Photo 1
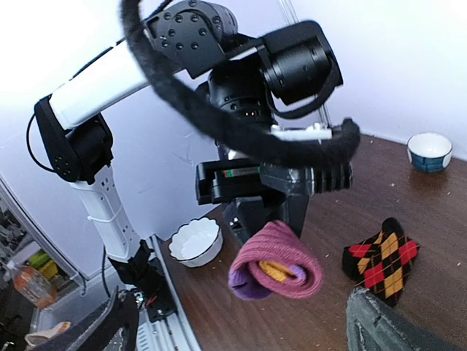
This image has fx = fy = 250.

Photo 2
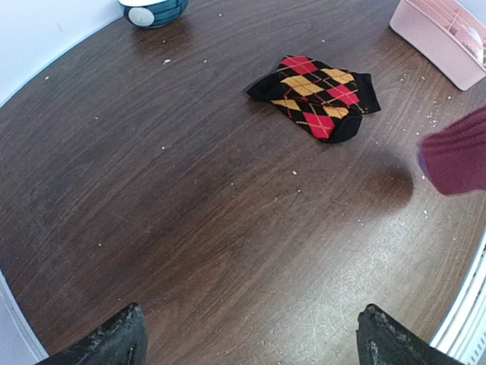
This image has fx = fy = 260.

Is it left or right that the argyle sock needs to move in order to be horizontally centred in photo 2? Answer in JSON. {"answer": "left"}
